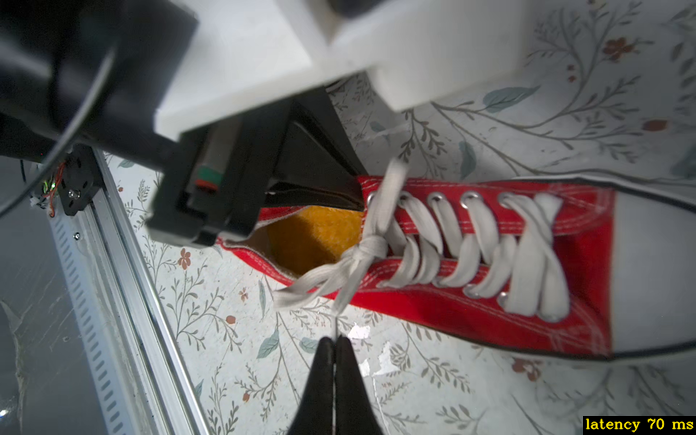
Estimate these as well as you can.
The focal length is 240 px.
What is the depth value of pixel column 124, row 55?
approximately 6.3cm
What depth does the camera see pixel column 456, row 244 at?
approximately 12.4cm
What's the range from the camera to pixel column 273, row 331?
approximately 20.7cm
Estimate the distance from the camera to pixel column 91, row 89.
approximately 6.4cm
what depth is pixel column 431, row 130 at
approximately 17.7cm
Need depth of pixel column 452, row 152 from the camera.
approximately 17.1cm
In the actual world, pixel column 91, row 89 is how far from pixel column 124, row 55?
approximately 1.2cm
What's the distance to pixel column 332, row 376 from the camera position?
approximately 7.3cm
